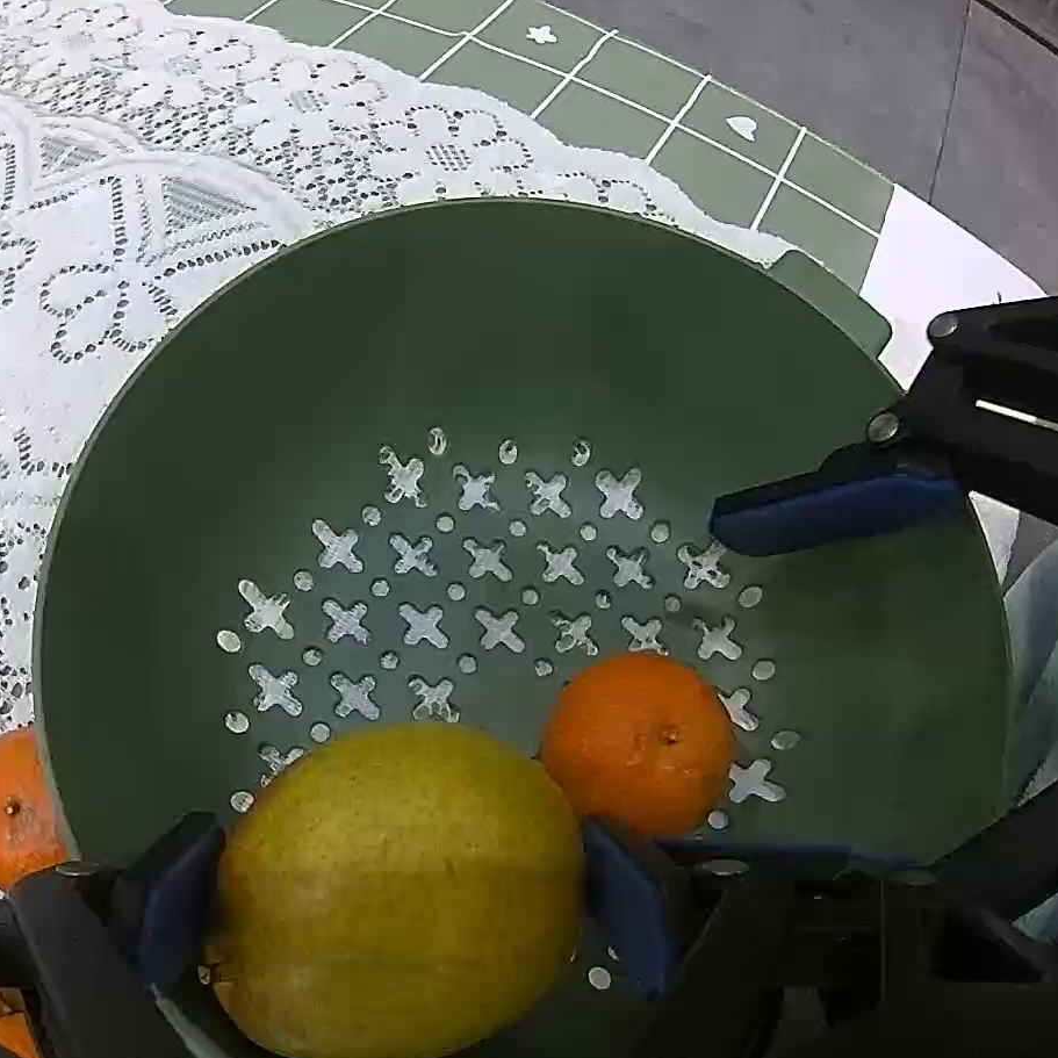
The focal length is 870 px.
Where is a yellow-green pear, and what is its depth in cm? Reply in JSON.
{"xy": [395, 890], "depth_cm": 11.8}
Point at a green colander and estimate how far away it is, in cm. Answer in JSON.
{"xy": [523, 361], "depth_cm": 21.9}
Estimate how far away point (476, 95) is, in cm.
30.6
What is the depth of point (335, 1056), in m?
0.120
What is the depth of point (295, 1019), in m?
0.118
